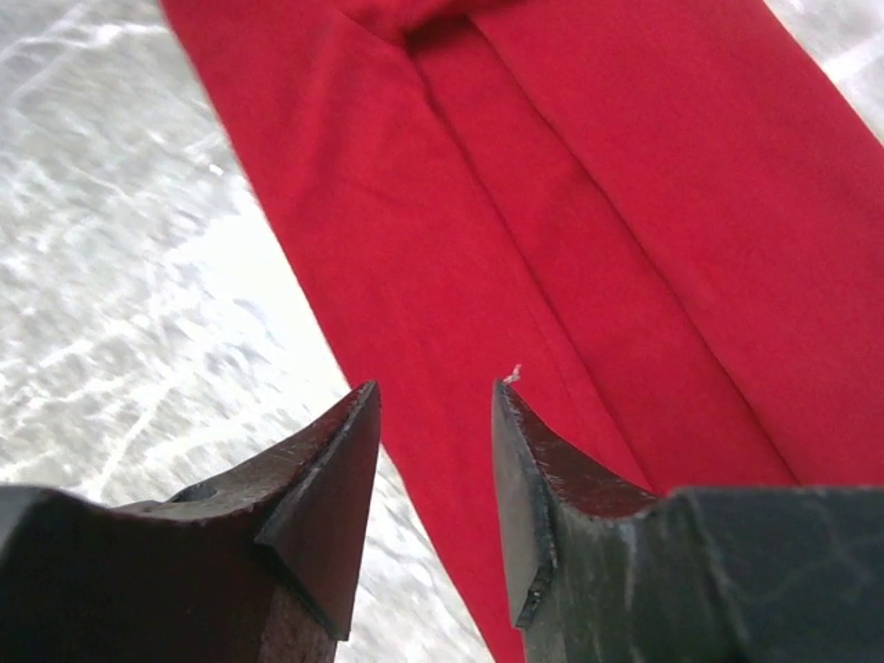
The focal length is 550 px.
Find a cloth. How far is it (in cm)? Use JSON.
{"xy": [612, 196], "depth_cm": 25.3}
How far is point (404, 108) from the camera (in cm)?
28.3
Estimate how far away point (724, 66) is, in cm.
24.1
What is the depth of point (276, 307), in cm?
30.4
